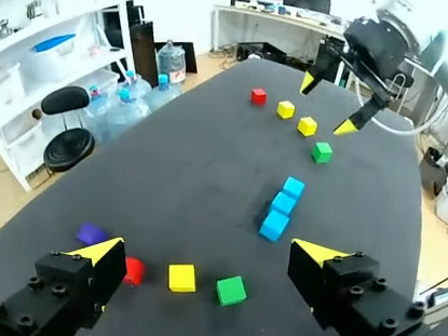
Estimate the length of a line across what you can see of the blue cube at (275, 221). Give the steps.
Real span ≈ 4.1 cm
Endpoints: (268, 238), (280, 212)
Span in pixels = √((280 − 268)² + (238 − 212)²) = 29 px
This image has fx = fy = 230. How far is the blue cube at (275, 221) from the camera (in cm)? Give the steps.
Distance = focal length × real span ÷ span in pixels = 230 × 4.1 ÷ 29 = 32.5 cm
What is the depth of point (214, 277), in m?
0.278
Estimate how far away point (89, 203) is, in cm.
35.8
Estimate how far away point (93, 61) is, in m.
1.330
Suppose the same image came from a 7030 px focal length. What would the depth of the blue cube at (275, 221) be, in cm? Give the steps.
Distance = focal length × real span ÷ span in pixels = 7030 × 4.1 ÷ 29 = 993.9 cm
